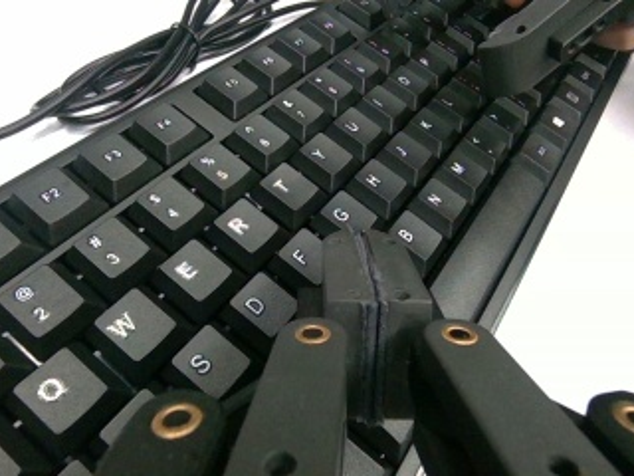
From the camera, the point at (609, 52) is more distant than the point at (203, 314) by 4.7 in.
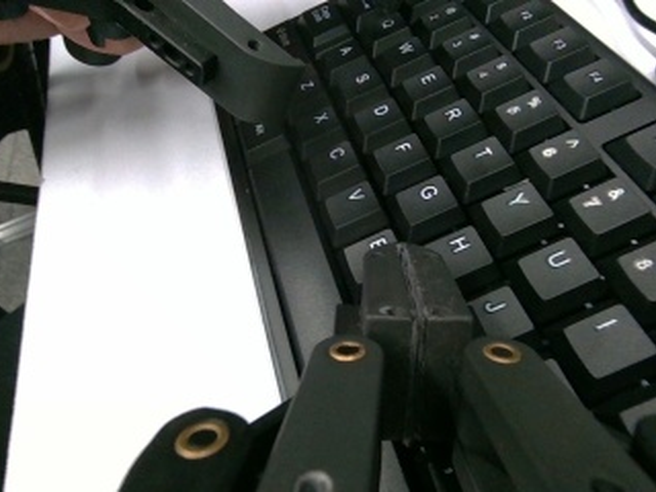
From the camera, the point at (87, 85) is more distant than the point at (167, 44) by 5.5 in.
